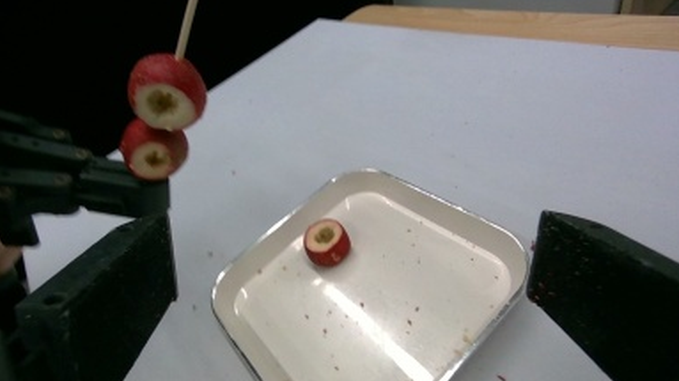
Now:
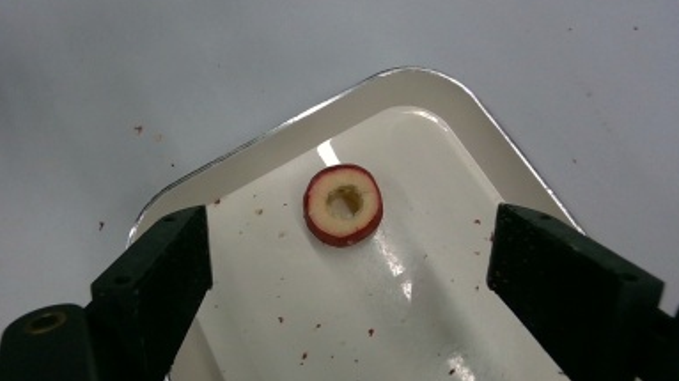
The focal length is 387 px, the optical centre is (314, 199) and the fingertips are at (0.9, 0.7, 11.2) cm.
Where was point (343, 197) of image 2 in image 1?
[324, 236]
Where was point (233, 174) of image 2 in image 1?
[263, 254]
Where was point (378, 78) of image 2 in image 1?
[330, 183]
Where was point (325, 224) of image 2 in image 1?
[315, 248]
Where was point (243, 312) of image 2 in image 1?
[284, 321]
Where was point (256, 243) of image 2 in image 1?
[285, 283]
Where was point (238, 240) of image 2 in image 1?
[275, 285]
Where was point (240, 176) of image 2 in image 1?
[268, 254]
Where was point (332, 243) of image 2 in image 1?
[326, 263]
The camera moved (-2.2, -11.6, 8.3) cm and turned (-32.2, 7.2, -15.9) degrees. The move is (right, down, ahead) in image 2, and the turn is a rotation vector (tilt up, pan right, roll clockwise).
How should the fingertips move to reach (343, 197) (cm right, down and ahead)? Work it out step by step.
Match in image 1: (324, 236)
Lens distortion: small
Corrected for the turn = (324, 236) rotated by (32.2, -7.2, 15.9) degrees = (294, 1)
Shift in y = 1 - 197 = -196 px
Pixels from centre = 1 - 199 = -198 px
Depth = (focal length * move down - pixels from centre * move ahead) / shift = (387 * (-11.6) - (-198) * 8.3) / (-196) = (-4489.2 - (-1643.4)) / (-196) = -2845.8 / (-196) = 14.5 cm
Right of the camera = (x - centre x) * depth / focal length = (343 - 314) * 14.5 / 387 = 1.1 cm
Down from the camera = (y - centre y) * depth / focal length = (197 - 199) * 14.5 / 387 = -0.1 cm
From the fingertips = (right, down, depth) - fingertips = (1.1, -0.1, 14.5) - (0.9, 0.7, 11.2) = (0.2, -0.8, 3.3) cm
Is that point where the fingertips would close? no
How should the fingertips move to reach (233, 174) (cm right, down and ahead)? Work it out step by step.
Match in image 1: (263, 254)
Lens distortion: small
Corrected for the turn = (263, 254) rotated by (32.2, -7.2, 15.9) degrees = (223, 0)
Shift in y = 0 - 174 = -174 px
Pixels from centre = 0 - 199 = -199 px
Depth = (focal length * move down - pixels from centre * move ahead) / shift = (387 * (-11.6) - (-199) * 8.3) / (-174) = (-4489.2 - (-1651.7)) / (-174) = -2837.5 / (-174) = 16.3 cm
Right of the camera = (x - centre x) * depth / focal length = (233 - 314) * 16.3 / 387 = -3.4 cm
Down from the camera = (y - centre y) * depth / focal length = (174 - 199) * 16.3 / 387 = -1.1 cm
From the fingertips = (right, down, depth) - fingertips = (-3.4, -1.1, 16.3) - (0.9, 0.7, 11.2) = (-4.3, -1.8, 5.1) cm
Is that point where the fingertips would close? no
